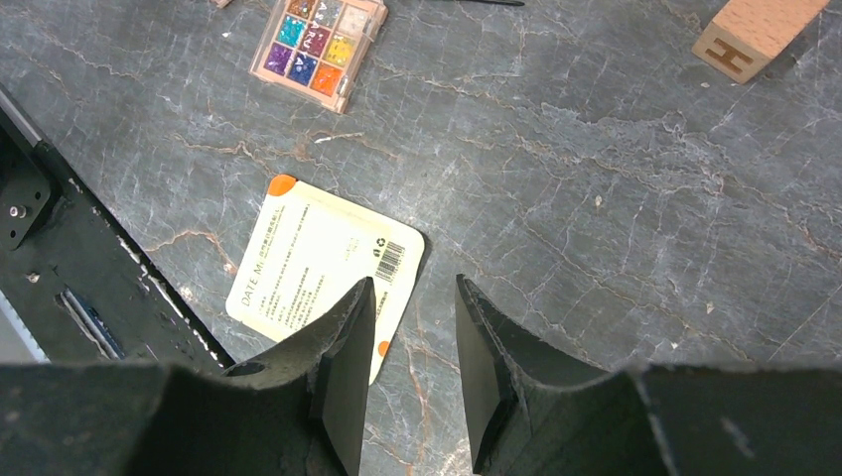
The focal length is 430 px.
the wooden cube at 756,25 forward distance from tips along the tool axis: 0.101 m
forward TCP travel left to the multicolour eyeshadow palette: 0.186 m
